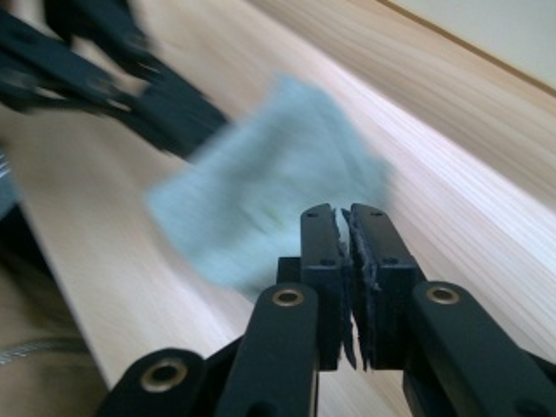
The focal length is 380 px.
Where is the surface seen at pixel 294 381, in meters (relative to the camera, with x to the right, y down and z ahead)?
(0.002, 0.020, 0.044)

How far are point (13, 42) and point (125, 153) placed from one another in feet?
0.321

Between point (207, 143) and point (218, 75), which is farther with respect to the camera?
point (218, 75)

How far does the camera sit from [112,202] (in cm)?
20.0

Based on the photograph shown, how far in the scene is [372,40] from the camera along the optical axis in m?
0.191

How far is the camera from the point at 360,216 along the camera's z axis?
85mm

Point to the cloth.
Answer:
(263, 200)

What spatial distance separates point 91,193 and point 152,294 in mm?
72

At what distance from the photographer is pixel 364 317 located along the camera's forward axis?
6.7 centimetres

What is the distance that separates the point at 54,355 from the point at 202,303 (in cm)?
9.0

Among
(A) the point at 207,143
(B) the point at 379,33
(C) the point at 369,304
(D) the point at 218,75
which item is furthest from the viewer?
(D) the point at 218,75

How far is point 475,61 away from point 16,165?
10.11 inches

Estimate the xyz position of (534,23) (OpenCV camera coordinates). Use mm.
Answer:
(95, -69, 131)

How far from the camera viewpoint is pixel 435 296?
0.193ft

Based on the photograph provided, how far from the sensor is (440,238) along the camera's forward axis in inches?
5.63

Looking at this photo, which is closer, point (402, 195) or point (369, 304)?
point (369, 304)

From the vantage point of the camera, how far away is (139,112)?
0.135 meters

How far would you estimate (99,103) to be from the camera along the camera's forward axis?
0.420 feet
